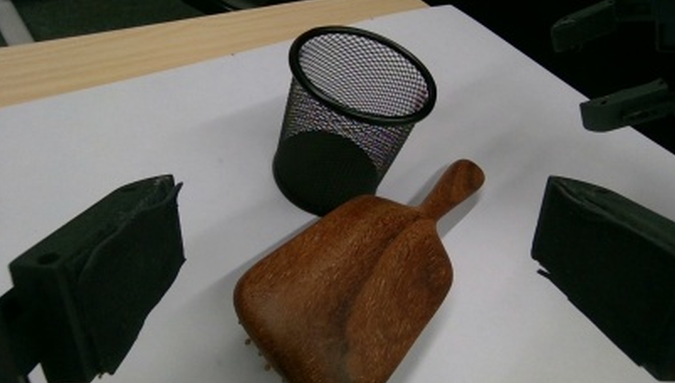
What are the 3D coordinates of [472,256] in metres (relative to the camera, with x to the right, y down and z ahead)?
(0.103, 0.049, 0.279)

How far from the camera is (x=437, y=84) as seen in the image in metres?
0.41

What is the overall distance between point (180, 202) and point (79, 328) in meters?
0.19

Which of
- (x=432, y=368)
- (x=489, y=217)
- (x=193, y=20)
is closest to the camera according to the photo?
(x=432, y=368)

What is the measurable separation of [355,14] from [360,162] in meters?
0.37

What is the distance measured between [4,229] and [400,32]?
43.7 centimetres

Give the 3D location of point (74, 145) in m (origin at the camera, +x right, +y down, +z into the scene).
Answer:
(-0.180, -0.032, 0.246)

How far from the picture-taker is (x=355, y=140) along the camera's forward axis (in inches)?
8.07

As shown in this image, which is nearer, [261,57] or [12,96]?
[12,96]

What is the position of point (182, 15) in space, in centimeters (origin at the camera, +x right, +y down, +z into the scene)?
(-64.4, -72.8, 148.9)

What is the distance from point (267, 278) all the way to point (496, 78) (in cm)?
41.2

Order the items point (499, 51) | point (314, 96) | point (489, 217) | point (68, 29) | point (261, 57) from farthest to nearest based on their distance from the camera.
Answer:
1. point (68, 29)
2. point (499, 51)
3. point (261, 57)
4. point (489, 217)
5. point (314, 96)

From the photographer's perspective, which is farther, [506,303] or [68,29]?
[68,29]

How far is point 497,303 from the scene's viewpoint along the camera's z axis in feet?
0.85

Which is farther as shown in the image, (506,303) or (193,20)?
(193,20)

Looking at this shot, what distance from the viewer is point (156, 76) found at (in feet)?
1.00

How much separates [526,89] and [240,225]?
0.41 meters

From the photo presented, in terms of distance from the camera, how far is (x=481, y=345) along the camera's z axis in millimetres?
237

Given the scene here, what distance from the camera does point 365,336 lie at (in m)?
0.17

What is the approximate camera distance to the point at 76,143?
0.25 meters

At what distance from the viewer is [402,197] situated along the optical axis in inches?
11.63

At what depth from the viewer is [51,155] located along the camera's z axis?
23.6 cm
